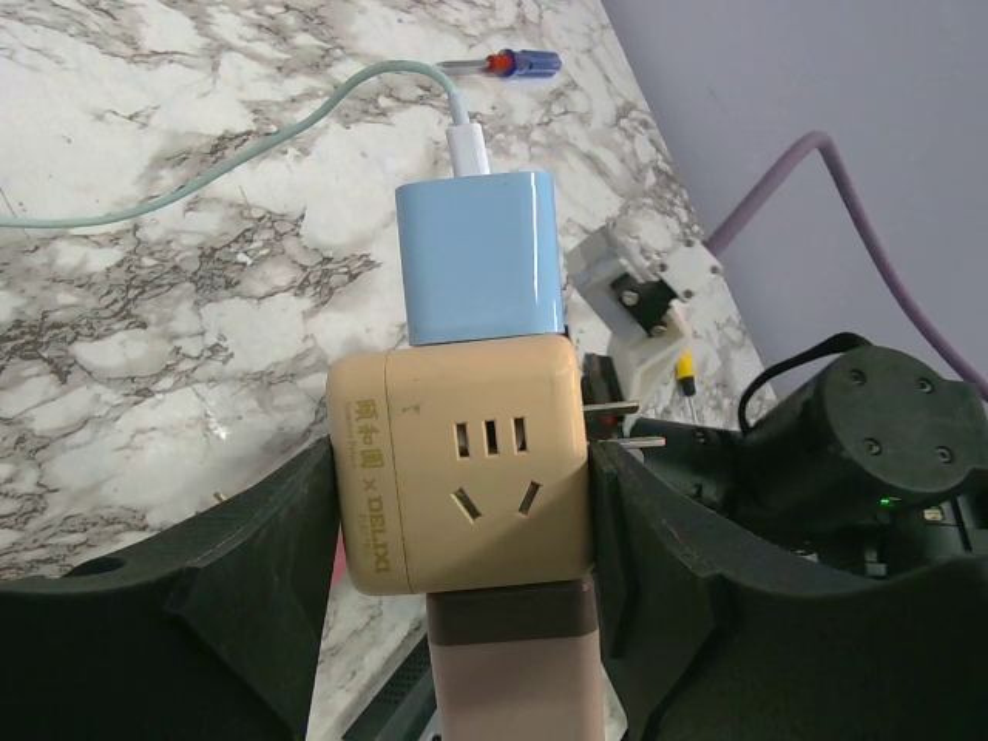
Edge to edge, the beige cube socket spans 2 inches.
